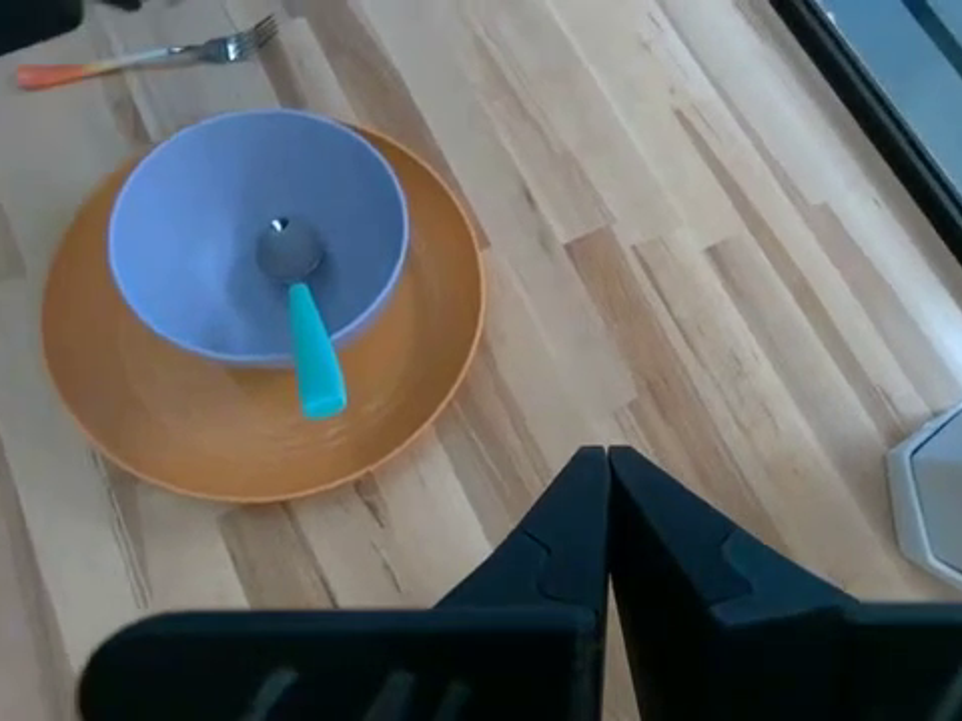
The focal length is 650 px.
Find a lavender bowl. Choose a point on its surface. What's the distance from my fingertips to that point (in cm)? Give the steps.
Where the fingertips would meet: at (613, 473), depth ≈ 10.9 cm
Lavender bowl: at (255, 167), depth ≈ 38.0 cm
Ahead = object depth - fingertip depth = 38.0 - 10.9 = 27.1 cm
Right of the fingertips ≈ -18.4 cm
Down from the fingertips ≈ -13.3 cm
Total distance = sqrt(ahead^2 + right^2 + down^2) = sqrt(27.1^2 + (-18.4)^2 + (-13.3)^2) = 35.4 cm
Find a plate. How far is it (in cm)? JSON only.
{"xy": [193, 421], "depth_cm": 37.8}
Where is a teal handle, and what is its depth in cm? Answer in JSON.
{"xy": [323, 391], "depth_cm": 27.2}
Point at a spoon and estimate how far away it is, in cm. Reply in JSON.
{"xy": [291, 251], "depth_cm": 39.6}
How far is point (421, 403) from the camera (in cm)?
38.8
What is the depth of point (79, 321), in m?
0.377
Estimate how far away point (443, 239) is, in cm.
42.3
